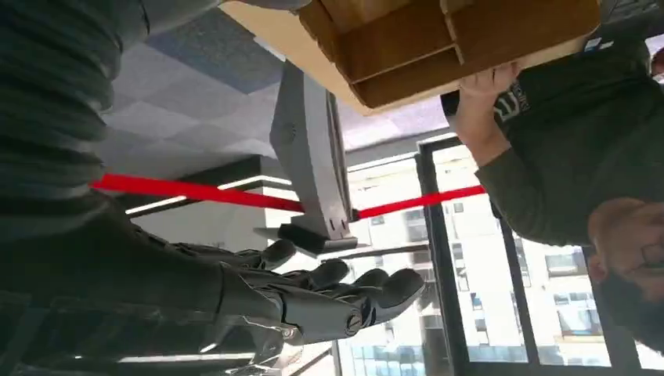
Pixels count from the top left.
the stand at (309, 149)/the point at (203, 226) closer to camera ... The stand at (309, 149).
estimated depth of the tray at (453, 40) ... 0.26 m.
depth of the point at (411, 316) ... 3.20 m.
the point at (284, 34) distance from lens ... 0.42 m.
